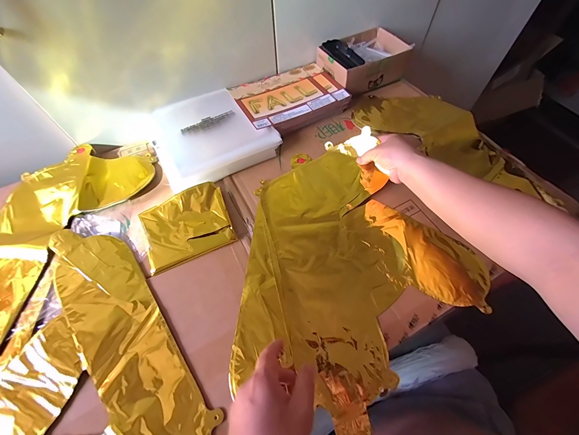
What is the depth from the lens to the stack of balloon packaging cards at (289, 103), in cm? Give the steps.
Opposite edges: (245, 115), (341, 85)
Real span across the line of sight ≈ 23.1 cm
Span in the image = sqrt((341 - 245)^2 + (115 - 85)^2) = 101 px
Focal length ≈ 260 px
Depth = focal length * real span / span in the image = 260 * 23.1 / 101 = 59.5 cm
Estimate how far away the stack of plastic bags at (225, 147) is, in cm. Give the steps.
Opposite edges: (162, 169), (277, 131)
Real span across the line of sight ≈ 24.2 cm
Span in the image = sqrt((277 - 162)^2 + (169 - 131)^2) = 121 px
Depth = focal length * real span / span in the image = 260 * 24.2 / 121 = 52.0 cm
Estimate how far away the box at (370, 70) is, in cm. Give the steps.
Opposite edges: (328, 73), (413, 45)
Real span across the line of sight ≈ 21.3 cm
Span in the image = sqrt((413 - 328)^2 + (73 - 45)^2) = 89 px
Depth = focal length * real span / span in the image = 260 * 21.3 / 89 = 62.2 cm
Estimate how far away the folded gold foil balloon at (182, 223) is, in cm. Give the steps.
Opposite edges: (146, 240), (226, 206)
Real span across the line of sight ≈ 14.4 cm
Span in the image = sqrt((226 - 146)^2 + (240 - 206)^2) = 87 px
Depth = focal length * real span / span in the image = 260 * 14.4 / 87 = 43.0 cm
